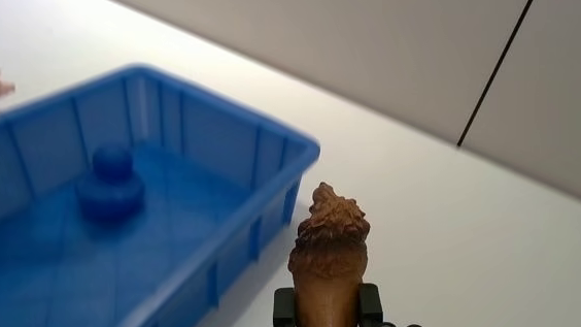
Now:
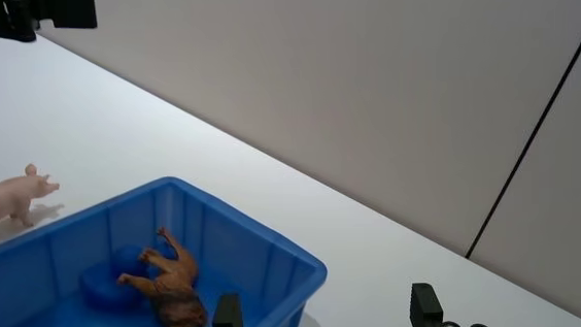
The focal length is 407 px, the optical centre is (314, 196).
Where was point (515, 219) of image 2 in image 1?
[508, 99]
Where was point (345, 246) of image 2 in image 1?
[334, 138]
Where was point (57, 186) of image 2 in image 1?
[12, 86]
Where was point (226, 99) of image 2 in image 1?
out of view
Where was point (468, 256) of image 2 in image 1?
[460, 143]
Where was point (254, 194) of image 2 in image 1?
[234, 93]
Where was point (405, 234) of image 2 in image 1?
[394, 126]
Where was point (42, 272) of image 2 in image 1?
[10, 167]
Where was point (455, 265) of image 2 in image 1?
[447, 153]
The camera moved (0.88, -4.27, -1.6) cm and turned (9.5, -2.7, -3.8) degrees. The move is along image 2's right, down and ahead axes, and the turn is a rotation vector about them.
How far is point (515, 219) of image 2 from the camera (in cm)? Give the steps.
Match in image 1: (508, 99)
Lens distortion: small
With the camera's turn undone = (508, 99) rotated by (-9.5, 2.7, 3.8) degrees = (531, 180)
Shift in y = 180 - 219 = -39 px
Pixels from centre = 180 - 196 = -16 px
Depth = (focal length * move down - pixels from centre * move ahead) / shift = (407 * (-4.27) - (-16) * (-1.6)) / (-39) = (-1737.89 - 25.6) / (-39) = -1763.49 / (-39) = 45.2 cm
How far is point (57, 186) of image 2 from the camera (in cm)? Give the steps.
Match in image 1: (12, 86)
Lens distortion: small
With the camera's turn undone = (12, 86) rotated by (-9.5, 2.7, 3.8) degrees = (55, 141)
Shift in y = 141 - 186 = -45 px
Pixels from centre = 141 - 196 = -55 px
Depth = (focal length * move down - pixels from centre * move ahead) / shift = (407 * (-4.27) - (-55) * (-1.6)) / (-45) = (-1737.89 - 88) / (-45) = -1825.89 / (-45) = 40.6 cm
